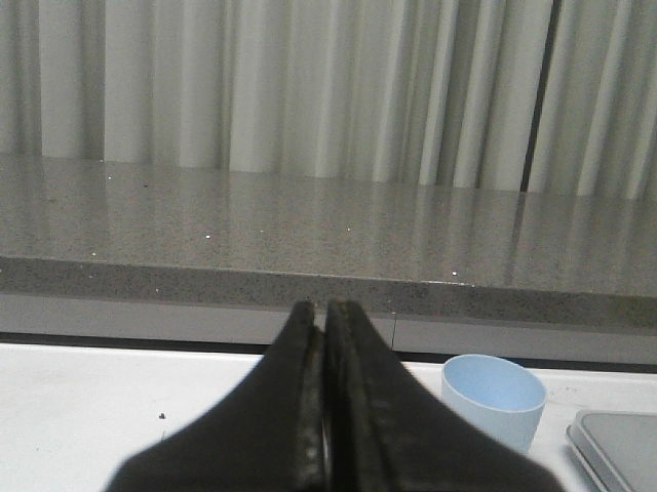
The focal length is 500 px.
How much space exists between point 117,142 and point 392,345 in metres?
0.801

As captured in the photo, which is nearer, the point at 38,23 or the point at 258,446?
the point at 258,446

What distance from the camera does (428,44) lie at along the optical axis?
988 millimetres

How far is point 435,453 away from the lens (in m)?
0.060

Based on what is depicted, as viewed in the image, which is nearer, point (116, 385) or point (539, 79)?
point (116, 385)

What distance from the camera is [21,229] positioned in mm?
603

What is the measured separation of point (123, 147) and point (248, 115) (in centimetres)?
28.8

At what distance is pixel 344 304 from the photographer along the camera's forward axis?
113 mm

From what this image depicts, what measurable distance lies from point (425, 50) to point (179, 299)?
70.9 cm

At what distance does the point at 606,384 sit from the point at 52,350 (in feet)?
1.934

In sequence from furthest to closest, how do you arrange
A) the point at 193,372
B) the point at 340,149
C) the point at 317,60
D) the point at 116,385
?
the point at 340,149 → the point at 317,60 → the point at 193,372 → the point at 116,385

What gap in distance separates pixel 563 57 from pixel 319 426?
1.149 meters

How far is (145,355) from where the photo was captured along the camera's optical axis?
1.754ft

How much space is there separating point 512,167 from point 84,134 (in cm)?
93.5

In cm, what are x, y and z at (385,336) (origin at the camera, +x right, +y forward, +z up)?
(6.3, 56.5, -12.8)

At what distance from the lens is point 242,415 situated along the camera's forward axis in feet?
0.225

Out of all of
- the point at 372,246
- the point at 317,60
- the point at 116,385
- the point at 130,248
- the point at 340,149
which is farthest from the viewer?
the point at 340,149

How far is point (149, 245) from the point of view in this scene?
0.582m

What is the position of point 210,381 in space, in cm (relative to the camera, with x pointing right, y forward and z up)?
(-11.6, 49.6, -15.6)

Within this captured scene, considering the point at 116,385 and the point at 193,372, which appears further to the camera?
the point at 193,372

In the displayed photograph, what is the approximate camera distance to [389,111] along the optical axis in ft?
3.261

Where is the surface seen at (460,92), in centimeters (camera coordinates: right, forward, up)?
(26.7, 102.9, 26.6)

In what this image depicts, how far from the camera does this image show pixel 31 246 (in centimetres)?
55.1
